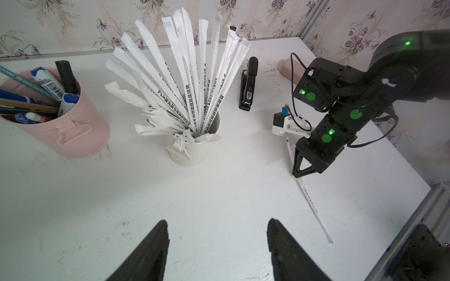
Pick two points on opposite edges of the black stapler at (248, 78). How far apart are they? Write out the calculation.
Actual size ≈ 15.0 cm
Edges: (244, 109), (251, 57)
Size in pixels = √((251 - 244)² + (109 - 57)²) = 52 px
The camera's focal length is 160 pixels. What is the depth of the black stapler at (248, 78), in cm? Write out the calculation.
Distance = focal length × actual size / size in pixels = 160 × 15.0 / 52 = 46.2 cm
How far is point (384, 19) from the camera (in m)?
0.534
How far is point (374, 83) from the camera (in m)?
0.205
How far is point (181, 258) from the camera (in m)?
0.268
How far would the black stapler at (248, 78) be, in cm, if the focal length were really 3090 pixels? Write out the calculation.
Distance = focal length × actual size / size in pixels = 3090 × 15.0 / 52 = 891.3 cm
